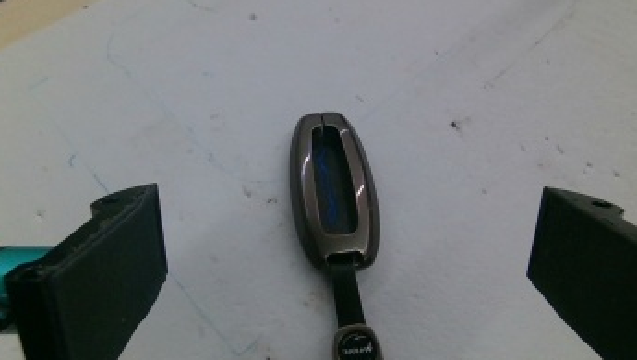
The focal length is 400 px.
1. Which of the spot at x=593, y=60 and the spot at x=89, y=216 is at the front, depth-wise?
The spot at x=89, y=216, by the look of it.
2. State how much farther from the camera the spot at x=508, y=80 is than the spot at x=480, y=307. (in inches)
The spot at x=508, y=80 is 2.7 inches farther back.
3. Measure the spot at x=593, y=60 to the spot at x=324, y=270, straight line. (in inches)
I get 9.0 inches.
4. How far is the spot at x=301, y=235 away from the spot at x=89, y=216? (in inches)
Approximately 4.5 inches.
5. Next, the distance between the spot at x=124, y=48 and the spot at x=480, y=307. (in inches)
It comes to 10.5 inches.
6. How much farther than the spot at x=301, y=235 is the spot at x=124, y=48 from the camera? (in inches)
Roughly 3.0 inches farther from the camera.
7. Camera distance of the spot at x=324, y=270? (in inches)
I'd say 7.4 inches.
